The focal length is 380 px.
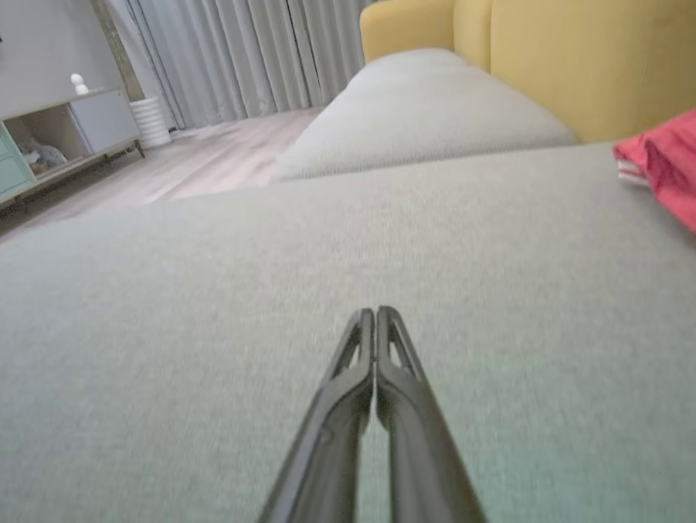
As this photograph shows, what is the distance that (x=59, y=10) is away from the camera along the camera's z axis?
2723 mm

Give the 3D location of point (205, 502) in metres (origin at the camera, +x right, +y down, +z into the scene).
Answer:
(-0.062, 0.105, 0.161)

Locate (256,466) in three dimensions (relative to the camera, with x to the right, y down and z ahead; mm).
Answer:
(-41, 93, 168)

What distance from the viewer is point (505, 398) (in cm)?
16.5

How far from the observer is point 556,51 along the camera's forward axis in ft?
2.428

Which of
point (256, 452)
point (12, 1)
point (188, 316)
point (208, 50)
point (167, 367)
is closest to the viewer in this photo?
point (256, 452)

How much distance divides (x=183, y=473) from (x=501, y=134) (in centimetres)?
62.8

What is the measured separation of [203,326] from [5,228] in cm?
246.6

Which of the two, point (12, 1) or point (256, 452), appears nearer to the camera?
point (256, 452)

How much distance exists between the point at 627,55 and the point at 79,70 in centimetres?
341.8

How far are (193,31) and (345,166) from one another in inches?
140.74

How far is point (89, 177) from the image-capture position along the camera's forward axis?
2.711 meters

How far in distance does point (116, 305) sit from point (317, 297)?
16.2 cm

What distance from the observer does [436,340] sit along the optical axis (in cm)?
19.7

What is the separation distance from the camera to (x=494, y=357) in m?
0.182

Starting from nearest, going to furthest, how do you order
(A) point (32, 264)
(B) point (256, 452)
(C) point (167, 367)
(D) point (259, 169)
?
(B) point (256, 452) < (C) point (167, 367) < (A) point (32, 264) < (D) point (259, 169)

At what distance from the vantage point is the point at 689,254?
21.2 cm

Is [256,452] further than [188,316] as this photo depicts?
No

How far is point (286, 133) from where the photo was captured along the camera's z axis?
9.005 feet

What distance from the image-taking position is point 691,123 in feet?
0.738

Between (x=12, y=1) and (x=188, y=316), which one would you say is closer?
(x=188, y=316)

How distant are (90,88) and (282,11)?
158.9 cm

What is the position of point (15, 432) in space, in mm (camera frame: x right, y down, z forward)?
(-189, 97, 214)
